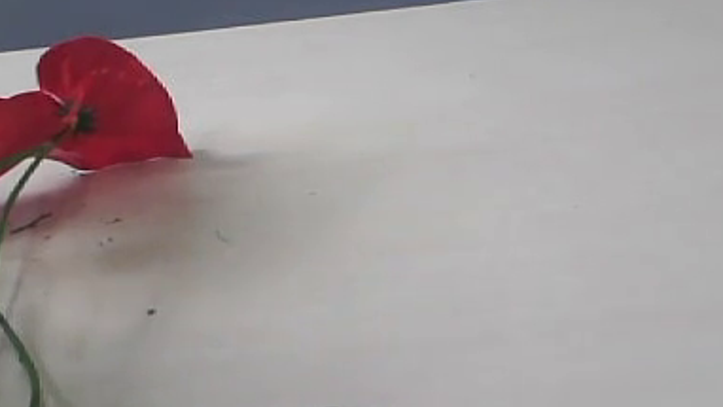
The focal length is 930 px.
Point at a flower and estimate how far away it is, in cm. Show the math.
Pixel: (120, 108)
Endpoints: (100, 37), (122, 162)
Size in pixels = √((122 - 100)² + (162 - 37)²) = 127 px
Actual size ≈ 7.0 cm
Distance = focal length × actual size / size in pixels = 930 × 7.0 / 127 = 51.3 cm
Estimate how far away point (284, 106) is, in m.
0.570
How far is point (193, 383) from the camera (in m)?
0.381
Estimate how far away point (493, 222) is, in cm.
45.3
